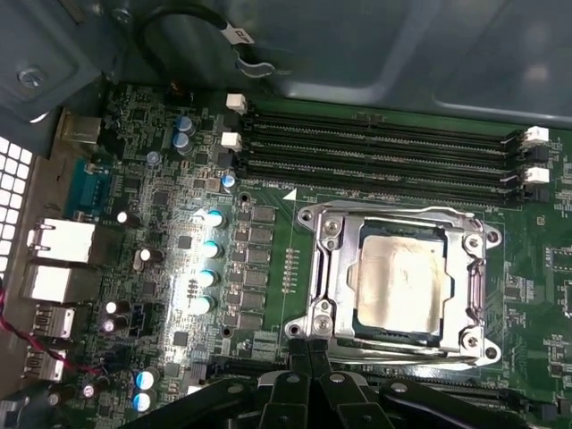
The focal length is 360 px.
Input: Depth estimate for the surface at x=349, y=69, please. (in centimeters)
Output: 16.8 centimeters from the camera.
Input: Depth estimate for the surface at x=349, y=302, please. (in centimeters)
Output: 16.5 centimeters from the camera.
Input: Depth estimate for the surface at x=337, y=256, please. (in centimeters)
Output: 17.0 centimeters from the camera.
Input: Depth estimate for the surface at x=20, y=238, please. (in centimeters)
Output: 14.2 centimeters from the camera.
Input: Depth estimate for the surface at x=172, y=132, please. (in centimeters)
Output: 18.6 centimeters from the camera.
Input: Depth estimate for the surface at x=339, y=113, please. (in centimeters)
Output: 18.7 centimeters from the camera.
